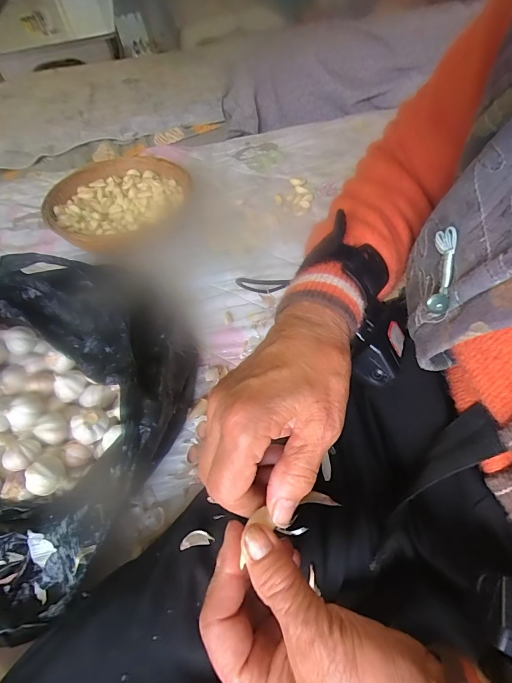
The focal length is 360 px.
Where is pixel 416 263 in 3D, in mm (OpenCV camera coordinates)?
(96, -47, 215)

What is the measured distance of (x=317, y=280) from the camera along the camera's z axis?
0.715ft

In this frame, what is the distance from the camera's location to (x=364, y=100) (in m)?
0.901

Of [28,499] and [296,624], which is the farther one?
[28,499]

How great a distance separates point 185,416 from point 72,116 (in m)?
1.050

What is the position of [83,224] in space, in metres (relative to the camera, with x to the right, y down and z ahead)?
(-0.285, -0.193, 0.593)

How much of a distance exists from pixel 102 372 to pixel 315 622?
316mm

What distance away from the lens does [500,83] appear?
6.31 inches

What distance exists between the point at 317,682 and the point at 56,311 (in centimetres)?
44.2

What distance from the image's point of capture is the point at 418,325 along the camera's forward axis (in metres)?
0.198

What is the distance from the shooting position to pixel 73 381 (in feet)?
1.376

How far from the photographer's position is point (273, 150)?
80.7 cm

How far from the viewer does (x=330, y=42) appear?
2.751ft

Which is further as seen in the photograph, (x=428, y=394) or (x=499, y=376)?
(x=428, y=394)

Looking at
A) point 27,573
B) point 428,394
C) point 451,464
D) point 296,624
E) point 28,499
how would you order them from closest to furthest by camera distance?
1. point 296,624
2. point 451,464
3. point 428,394
4. point 27,573
5. point 28,499

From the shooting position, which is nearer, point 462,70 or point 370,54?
point 462,70

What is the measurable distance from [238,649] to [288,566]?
1.53 inches

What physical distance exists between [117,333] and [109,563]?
23.3cm

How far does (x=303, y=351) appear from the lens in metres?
0.192

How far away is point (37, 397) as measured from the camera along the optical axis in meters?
0.407

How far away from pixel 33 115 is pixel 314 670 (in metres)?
1.401

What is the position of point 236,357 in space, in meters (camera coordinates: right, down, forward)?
(-0.026, 0.022, 0.482)

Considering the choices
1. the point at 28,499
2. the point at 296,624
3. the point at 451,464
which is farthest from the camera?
the point at 28,499
